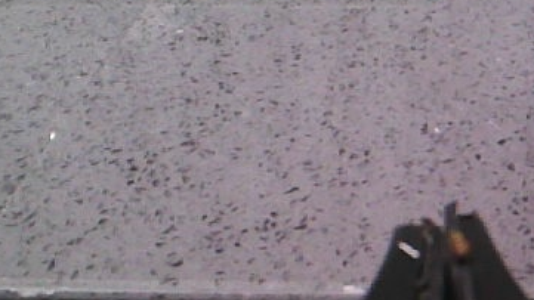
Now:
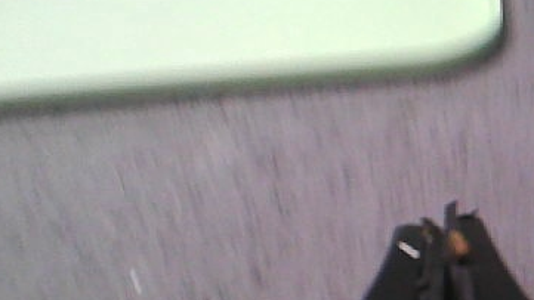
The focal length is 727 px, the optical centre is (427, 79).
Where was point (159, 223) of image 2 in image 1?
[83, 84]
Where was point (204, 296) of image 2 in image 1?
[129, 158]
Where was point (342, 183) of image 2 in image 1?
[289, 62]
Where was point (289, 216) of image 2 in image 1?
[229, 88]
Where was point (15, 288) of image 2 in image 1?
out of view
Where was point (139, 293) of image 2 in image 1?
[56, 150]
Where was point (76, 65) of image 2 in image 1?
out of view
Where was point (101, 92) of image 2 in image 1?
out of view
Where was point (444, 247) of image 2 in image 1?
on the gripper
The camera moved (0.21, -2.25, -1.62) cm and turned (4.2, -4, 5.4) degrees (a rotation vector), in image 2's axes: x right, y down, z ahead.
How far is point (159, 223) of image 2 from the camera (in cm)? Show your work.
Match in image 1: (83, 84)
Lens distortion: small
Corrected for the turn = (83, 84) rotated by (-4.2, 4, -5.4) degrees = (146, 166)
Disparity in y = 166 - 223 = -57 px
Pixels from centre = 166 - 79 = 87 px
Depth = (focal length * move down - pixels from centre * move ahead) / disparity = (727 * (-2.25) - 87 * (-1.62)) / (-57) = (-1635.75 - (-140.94)) / (-57) = -1494.81 / (-57) = 26.2 cm
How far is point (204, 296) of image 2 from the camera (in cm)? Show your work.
Match in image 1: (129, 158)
Lens distortion: small
Corrected for the turn = (129, 158) rotated by (-4.2, 4, -5.4) degrees = (195, 235)
Disparity in y = 235 - 296 = -61 px
Pixels from centre = 235 - 79 = 156 px
Depth = (focal length * move down - pixels from centre * move ahead) / disparity = (727 * (-2.25) - 156 * (-1.62)) / (-61) = (-1635.75 - (-252.72)) / (-61) = -1383.03 / (-61) = 22.7 cm
